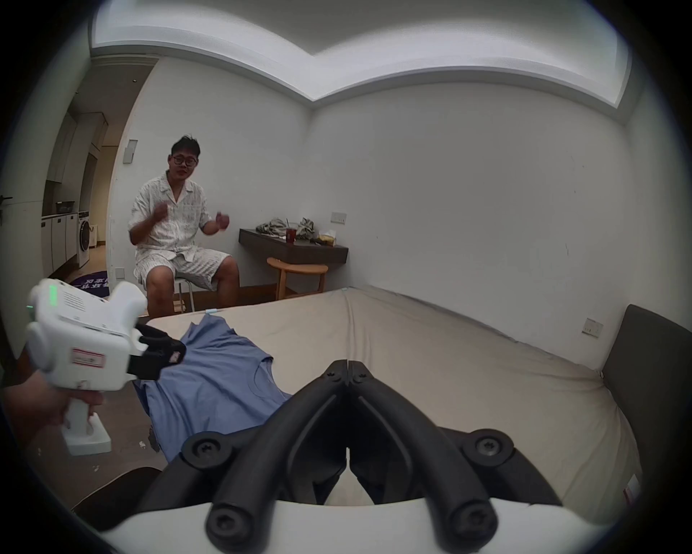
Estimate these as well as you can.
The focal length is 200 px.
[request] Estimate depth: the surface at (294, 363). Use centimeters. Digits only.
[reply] 58.2
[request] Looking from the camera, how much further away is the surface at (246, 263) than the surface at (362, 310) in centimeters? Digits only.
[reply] 96.6
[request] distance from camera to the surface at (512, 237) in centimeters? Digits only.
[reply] 98.8
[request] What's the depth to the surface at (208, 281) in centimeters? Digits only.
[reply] 114.3
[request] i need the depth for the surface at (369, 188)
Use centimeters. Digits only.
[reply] 161.3
